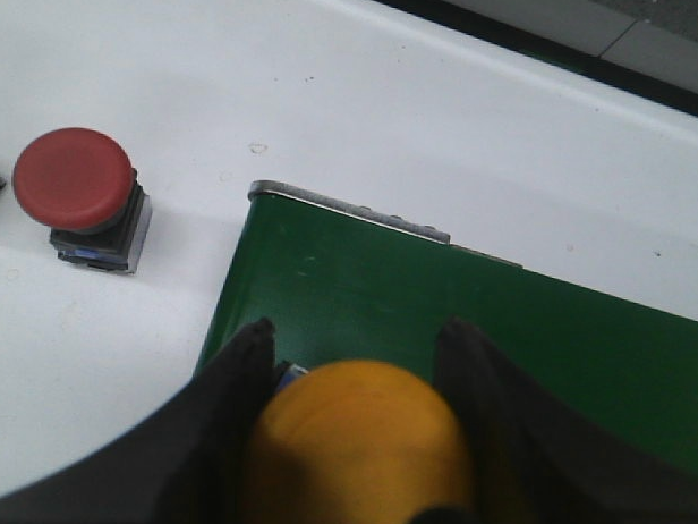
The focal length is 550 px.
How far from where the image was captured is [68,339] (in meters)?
0.25

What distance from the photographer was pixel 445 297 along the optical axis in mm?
215

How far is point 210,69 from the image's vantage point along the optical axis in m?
0.30

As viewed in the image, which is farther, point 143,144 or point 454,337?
point 143,144

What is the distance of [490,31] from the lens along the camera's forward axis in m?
0.34

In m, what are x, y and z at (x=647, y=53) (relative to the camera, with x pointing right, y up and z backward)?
(0.178, 0.124, -0.326)

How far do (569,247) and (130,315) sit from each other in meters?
0.23

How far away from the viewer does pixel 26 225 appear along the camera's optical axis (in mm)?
261

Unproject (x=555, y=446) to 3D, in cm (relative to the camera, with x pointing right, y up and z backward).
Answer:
(2.8, -2.5, -7.6)

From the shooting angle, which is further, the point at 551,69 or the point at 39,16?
the point at 551,69

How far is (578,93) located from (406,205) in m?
0.14

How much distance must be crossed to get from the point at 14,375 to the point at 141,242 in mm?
76

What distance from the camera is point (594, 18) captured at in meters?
0.31

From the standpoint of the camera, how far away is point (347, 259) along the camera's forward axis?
0.693 ft

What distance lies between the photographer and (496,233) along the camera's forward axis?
30.6cm

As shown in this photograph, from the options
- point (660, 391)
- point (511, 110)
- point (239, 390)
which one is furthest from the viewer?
point (511, 110)

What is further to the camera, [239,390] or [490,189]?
[490,189]

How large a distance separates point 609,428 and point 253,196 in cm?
16.2

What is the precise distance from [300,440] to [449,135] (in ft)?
0.82

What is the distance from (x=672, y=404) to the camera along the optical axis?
22.2cm

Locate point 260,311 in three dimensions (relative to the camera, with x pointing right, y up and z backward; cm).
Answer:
(-3.2, -1.8, -20.0)

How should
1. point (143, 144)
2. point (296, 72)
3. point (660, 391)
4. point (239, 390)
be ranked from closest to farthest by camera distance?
point (239, 390)
point (660, 391)
point (143, 144)
point (296, 72)

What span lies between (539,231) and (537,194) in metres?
0.02
